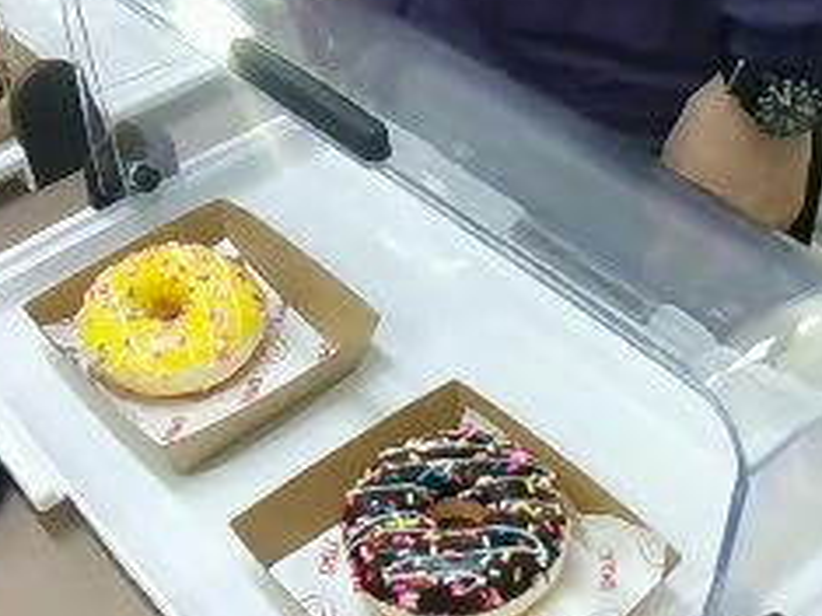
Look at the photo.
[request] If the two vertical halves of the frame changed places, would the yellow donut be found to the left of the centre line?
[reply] No
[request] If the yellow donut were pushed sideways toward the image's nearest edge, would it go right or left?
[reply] Left
